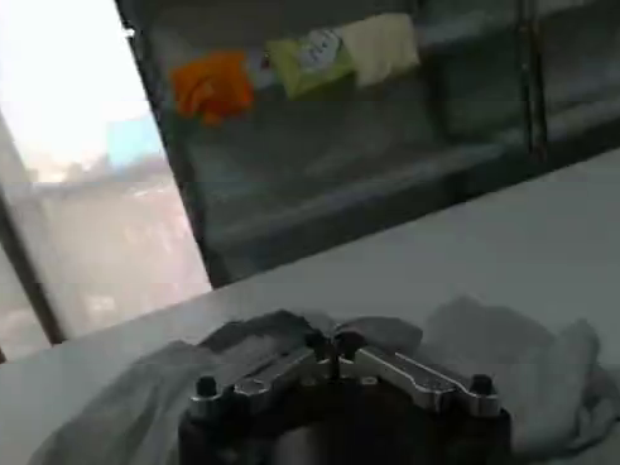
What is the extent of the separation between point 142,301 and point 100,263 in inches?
8.74

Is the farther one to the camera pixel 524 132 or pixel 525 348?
pixel 524 132

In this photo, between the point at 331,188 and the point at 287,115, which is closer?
the point at 331,188

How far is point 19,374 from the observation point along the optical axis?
48.1 centimetres

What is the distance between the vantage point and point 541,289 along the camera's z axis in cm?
37.9

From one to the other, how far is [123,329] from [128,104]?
1225 mm

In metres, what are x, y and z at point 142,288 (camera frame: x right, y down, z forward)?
(-0.684, 0.229, 1.681)

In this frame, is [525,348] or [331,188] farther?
[331,188]

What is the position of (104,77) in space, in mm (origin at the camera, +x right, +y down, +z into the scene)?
(-736, -552, 1478)

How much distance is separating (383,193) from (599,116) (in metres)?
0.783

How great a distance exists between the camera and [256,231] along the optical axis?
110.9 centimetres

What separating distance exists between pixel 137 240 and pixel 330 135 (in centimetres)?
85.4

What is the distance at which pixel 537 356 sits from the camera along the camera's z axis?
0.950ft

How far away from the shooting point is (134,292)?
1679mm

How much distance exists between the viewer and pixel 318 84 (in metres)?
1.064

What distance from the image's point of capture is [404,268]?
0.493m

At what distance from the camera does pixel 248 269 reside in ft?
4.957

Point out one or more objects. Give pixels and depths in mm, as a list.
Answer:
- grey fabric [532,368]: 279 mm
